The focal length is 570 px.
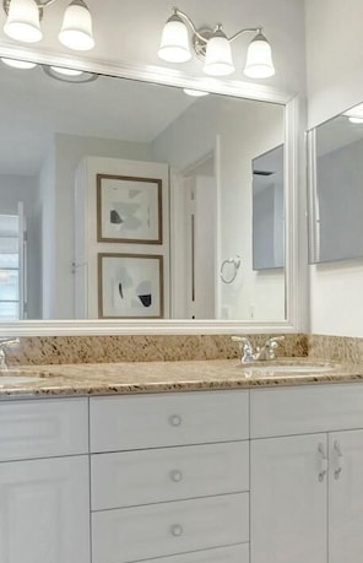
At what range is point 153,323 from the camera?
7.13 ft

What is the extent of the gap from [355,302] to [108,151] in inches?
42.5

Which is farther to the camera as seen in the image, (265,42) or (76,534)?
(265,42)

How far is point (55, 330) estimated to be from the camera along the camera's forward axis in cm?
205

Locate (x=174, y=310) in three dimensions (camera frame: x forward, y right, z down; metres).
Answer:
(2.21, -0.02, 0.12)

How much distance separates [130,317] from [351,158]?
101 cm

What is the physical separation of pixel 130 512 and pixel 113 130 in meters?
1.38

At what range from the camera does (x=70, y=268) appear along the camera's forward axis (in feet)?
6.95

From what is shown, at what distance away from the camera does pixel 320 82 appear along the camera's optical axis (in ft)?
7.73

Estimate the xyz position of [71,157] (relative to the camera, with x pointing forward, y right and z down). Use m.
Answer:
(2.17, -0.40, -0.44)

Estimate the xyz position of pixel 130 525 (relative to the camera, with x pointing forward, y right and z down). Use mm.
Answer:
(1512, -139, 673)

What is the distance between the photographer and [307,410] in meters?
1.71

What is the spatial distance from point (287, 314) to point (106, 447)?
1104 mm

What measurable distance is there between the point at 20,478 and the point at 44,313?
0.74 meters

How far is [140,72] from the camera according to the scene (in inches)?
87.5

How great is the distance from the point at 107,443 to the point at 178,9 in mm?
1659

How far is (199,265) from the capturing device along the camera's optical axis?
2.27m

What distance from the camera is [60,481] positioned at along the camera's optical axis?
1465 mm

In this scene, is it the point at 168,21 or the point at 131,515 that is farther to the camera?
the point at 168,21

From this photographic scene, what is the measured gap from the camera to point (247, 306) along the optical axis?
7.60ft

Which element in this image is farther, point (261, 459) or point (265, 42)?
point (265, 42)
